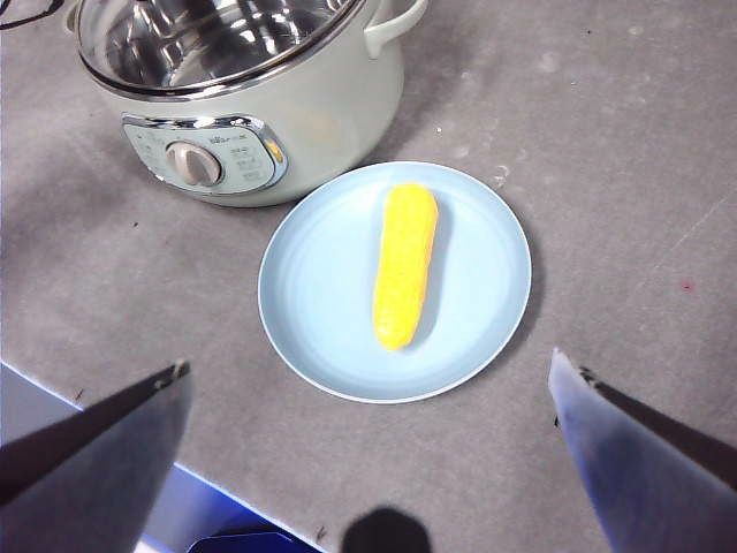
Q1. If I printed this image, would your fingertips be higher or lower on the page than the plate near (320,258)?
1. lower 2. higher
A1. 1

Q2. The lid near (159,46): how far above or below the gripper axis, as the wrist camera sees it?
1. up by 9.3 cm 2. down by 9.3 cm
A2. 1

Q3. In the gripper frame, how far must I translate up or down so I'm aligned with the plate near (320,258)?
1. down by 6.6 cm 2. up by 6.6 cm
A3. 1

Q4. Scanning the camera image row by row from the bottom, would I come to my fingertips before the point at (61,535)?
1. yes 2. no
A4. 2

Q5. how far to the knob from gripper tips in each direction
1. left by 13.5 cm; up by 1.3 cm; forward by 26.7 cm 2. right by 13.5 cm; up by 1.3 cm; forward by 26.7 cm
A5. 1

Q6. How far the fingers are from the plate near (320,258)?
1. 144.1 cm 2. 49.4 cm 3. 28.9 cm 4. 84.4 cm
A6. 3

